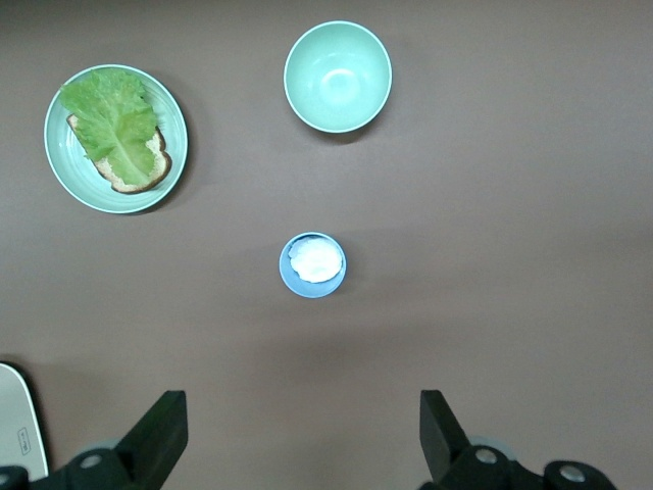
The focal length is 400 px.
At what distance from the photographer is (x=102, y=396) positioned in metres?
0.608

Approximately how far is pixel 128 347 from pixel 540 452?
25.45 inches

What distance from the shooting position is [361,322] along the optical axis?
581mm

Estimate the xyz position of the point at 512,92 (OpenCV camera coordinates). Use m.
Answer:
(0.250, -0.215, 0.537)

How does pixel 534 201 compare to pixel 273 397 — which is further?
pixel 273 397

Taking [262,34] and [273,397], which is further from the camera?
[273,397]

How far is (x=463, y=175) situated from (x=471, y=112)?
85mm

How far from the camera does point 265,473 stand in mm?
614

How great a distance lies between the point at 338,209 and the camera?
1.849 ft

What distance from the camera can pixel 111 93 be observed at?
530mm

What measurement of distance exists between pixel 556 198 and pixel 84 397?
2.509 feet

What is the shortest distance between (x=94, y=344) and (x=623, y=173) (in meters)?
0.810

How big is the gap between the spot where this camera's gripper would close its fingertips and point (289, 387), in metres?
0.459

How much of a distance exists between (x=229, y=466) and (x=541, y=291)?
21.33 inches

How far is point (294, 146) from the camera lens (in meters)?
0.556

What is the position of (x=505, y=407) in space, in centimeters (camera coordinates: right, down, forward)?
(26.3, 23.7, 58.8)

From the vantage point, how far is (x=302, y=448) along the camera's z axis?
0.607m

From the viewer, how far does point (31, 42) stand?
1.810 ft

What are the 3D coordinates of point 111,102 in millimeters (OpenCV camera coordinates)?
(-294, -198, 529)

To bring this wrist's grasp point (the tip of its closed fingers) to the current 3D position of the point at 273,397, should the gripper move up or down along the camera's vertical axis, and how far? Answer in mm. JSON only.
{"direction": "down", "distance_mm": 163}

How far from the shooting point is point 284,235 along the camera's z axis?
571 mm

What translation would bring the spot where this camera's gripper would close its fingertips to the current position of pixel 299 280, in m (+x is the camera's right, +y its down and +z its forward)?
(-0.032, -0.020, 0.385)

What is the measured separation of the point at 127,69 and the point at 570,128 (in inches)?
24.10

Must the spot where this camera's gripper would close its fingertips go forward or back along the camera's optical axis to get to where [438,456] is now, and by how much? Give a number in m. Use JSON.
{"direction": "back", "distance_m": 0.042}
